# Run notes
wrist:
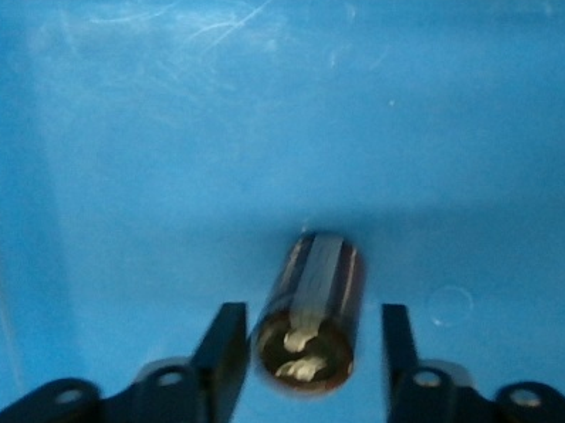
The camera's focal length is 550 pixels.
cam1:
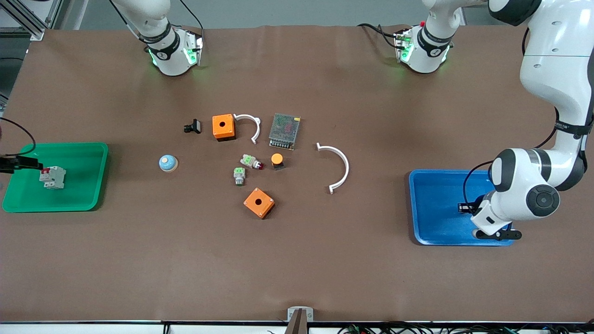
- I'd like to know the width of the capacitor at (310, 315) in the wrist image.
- 2.6 cm
